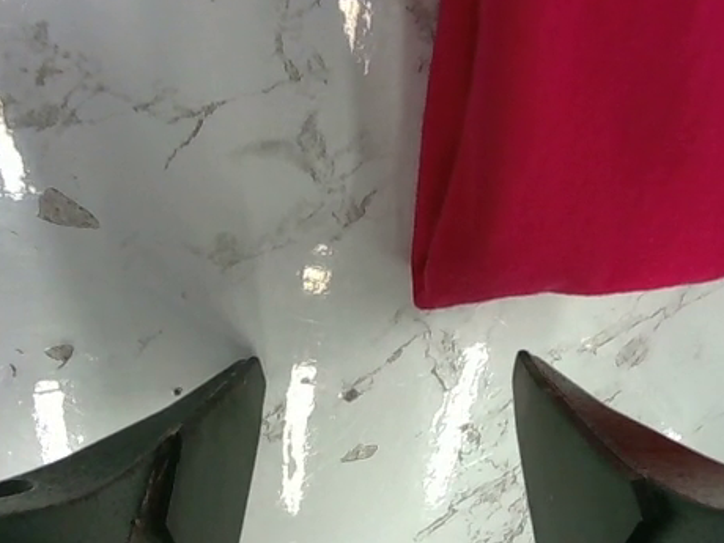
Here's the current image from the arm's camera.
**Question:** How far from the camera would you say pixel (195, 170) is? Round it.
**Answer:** 12 centimeters

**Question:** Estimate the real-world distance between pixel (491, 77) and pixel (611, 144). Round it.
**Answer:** 3 centimeters

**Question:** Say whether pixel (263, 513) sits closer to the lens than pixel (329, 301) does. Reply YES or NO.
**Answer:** NO

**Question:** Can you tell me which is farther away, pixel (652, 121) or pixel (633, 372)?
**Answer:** pixel (633, 372)

